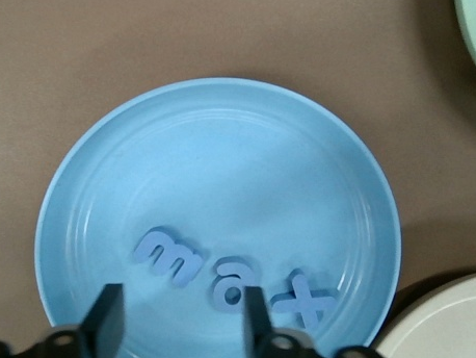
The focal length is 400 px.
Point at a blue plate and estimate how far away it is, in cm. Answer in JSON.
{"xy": [215, 142], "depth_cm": 22.3}
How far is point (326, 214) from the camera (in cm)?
23.3
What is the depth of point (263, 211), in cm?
23.4
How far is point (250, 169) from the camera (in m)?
0.228
